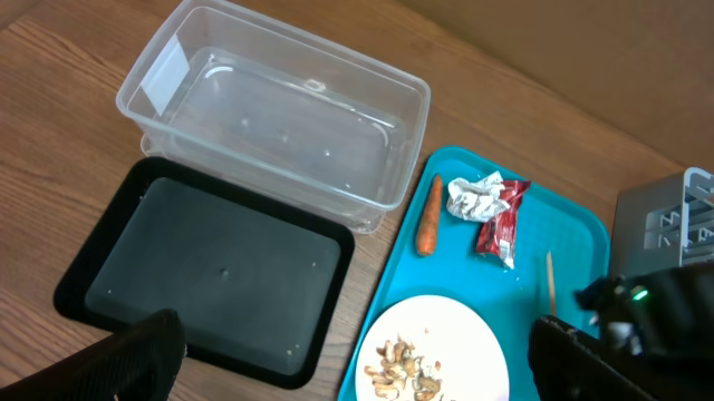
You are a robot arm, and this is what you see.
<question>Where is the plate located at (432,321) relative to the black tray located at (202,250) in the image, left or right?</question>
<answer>right</answer>
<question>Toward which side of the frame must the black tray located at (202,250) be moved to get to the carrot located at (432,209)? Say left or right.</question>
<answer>right</answer>
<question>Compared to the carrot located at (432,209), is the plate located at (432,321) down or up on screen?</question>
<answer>down</answer>
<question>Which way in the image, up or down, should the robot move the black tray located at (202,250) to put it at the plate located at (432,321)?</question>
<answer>down</answer>
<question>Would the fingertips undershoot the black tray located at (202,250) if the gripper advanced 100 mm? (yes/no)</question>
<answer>yes</answer>
